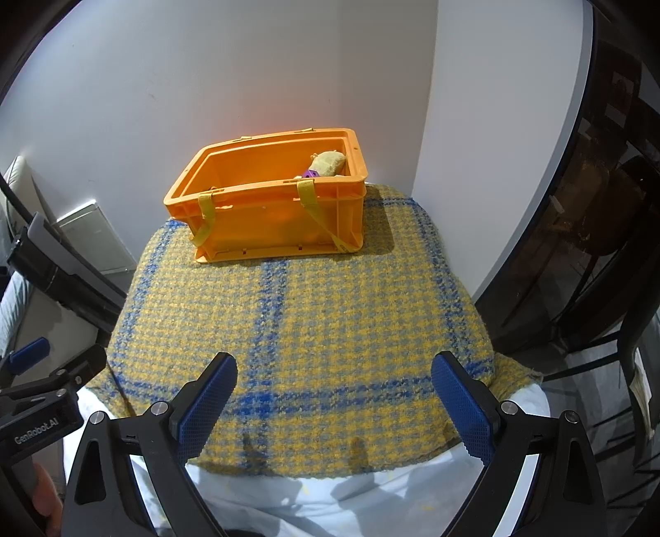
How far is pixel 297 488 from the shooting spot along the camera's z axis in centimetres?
20.6

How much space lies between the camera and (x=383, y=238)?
16.60 inches

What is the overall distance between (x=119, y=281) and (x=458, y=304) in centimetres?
103.1

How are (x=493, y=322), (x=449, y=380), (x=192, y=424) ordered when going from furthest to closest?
1. (x=493, y=322)
2. (x=449, y=380)
3. (x=192, y=424)

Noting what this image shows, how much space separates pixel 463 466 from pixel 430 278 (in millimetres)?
270

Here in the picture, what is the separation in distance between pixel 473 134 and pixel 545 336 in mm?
1222

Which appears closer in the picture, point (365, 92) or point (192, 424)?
point (192, 424)

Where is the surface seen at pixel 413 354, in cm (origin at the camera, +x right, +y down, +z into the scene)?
(9.9, 9.2, 29.7)

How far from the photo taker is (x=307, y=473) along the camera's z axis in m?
0.217

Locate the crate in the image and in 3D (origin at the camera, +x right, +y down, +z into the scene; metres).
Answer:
[272,223], at (-0.091, -0.084, 0.359)

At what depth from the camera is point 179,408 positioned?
66mm

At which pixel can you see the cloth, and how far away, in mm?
(330, 314), 343 mm

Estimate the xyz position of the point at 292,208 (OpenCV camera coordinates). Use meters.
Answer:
(-0.058, -0.099, 0.336)

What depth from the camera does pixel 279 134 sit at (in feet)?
1.318

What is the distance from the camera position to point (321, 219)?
1.131 feet

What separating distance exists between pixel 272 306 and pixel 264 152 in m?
0.287

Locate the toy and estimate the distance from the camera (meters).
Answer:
(328, 163), 0.394 meters

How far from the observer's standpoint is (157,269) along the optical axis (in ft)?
1.310

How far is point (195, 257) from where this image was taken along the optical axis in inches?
15.91

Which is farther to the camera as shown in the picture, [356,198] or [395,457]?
[356,198]
